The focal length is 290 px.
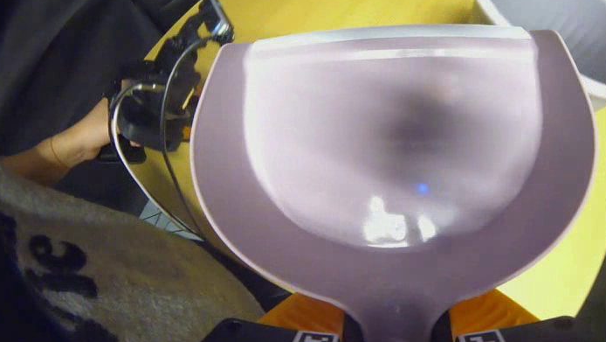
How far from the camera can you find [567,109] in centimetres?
9.2

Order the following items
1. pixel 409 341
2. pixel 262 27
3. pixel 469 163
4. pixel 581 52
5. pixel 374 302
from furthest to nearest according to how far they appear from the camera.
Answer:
pixel 262 27, pixel 581 52, pixel 469 163, pixel 374 302, pixel 409 341

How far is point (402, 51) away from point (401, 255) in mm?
127

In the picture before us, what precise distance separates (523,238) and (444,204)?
47mm

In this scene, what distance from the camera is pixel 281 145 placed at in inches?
6.54

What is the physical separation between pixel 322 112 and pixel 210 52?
53.0 centimetres

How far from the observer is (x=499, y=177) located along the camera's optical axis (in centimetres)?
12.1

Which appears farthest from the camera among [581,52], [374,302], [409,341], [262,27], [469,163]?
[262,27]

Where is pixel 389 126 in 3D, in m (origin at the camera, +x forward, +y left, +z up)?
(0.144, -0.047, 0.027)

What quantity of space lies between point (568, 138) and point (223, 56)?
20.5 centimetres

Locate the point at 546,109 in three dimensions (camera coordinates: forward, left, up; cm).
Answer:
(10.7, -13.1, 3.7)

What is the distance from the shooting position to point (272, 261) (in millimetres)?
123

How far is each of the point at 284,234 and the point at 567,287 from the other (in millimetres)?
442

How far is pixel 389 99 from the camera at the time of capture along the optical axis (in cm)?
14.3

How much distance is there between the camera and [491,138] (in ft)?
0.402

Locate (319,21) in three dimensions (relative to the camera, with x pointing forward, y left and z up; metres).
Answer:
(0.485, -0.011, 0.331)

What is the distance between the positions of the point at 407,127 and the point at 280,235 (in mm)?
94

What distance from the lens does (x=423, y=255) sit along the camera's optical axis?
126 millimetres

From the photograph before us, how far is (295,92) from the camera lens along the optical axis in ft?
0.531

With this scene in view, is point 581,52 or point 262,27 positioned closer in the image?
point 581,52

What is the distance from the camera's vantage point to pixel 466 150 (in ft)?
0.420

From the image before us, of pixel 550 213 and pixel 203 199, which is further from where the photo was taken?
pixel 203 199
